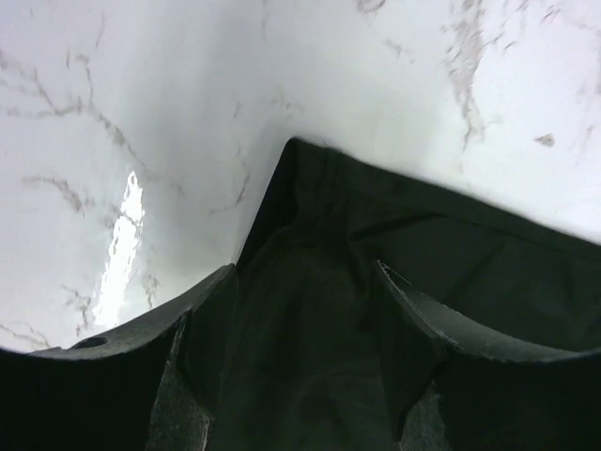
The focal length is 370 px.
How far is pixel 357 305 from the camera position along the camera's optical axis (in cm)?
17.7

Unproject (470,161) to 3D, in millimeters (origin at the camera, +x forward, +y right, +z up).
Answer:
(171, 77, 31)

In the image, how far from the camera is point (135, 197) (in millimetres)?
139

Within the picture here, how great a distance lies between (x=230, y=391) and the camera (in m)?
0.173

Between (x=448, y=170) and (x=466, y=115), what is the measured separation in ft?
0.083

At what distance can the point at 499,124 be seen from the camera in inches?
6.66

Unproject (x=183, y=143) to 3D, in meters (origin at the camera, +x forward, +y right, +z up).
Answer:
(0.137, -0.046, 0.031)

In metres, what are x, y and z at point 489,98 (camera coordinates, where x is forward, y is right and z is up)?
(0.164, 0.082, 0.058)

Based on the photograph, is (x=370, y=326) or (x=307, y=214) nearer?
(x=307, y=214)

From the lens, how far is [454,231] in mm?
178

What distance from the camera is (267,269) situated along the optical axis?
0.529 feet

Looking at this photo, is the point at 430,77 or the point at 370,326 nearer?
the point at 430,77

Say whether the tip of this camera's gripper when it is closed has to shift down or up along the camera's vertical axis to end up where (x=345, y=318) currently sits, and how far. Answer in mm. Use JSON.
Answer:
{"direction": "down", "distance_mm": 25}

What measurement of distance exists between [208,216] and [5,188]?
0.070 m

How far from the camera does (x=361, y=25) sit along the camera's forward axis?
0.458 feet

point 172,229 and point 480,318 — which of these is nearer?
point 172,229

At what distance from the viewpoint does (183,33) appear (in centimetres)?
12.5

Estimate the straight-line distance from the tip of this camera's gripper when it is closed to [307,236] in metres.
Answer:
0.019

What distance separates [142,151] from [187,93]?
27 mm

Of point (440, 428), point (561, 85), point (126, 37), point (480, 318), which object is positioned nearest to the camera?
point (440, 428)

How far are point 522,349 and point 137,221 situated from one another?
131mm

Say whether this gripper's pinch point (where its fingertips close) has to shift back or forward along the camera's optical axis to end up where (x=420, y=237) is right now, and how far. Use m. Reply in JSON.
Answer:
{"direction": "forward", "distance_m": 0.025}

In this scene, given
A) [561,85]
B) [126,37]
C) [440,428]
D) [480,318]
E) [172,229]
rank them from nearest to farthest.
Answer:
[440,428], [126,37], [172,229], [561,85], [480,318]

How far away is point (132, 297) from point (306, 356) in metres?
0.084

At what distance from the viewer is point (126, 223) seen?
141mm

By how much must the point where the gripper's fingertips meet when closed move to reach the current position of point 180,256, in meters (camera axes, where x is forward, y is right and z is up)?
(0.001, -0.050, 0.006)

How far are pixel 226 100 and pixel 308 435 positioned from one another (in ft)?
0.562
